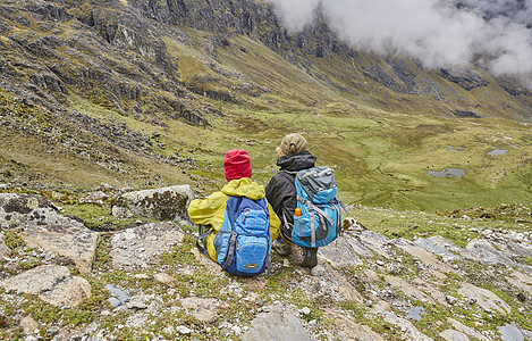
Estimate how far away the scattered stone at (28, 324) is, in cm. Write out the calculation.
Edges: (20, 325), (38, 325)
Physical span ≈ 30.7 cm
Apparent span = 38 − 20 = 18 px
Focal length ≈ 240 px
Distance = focal length × physical span / apparent span = 240 × 30.7 / 18 = 409.3 cm
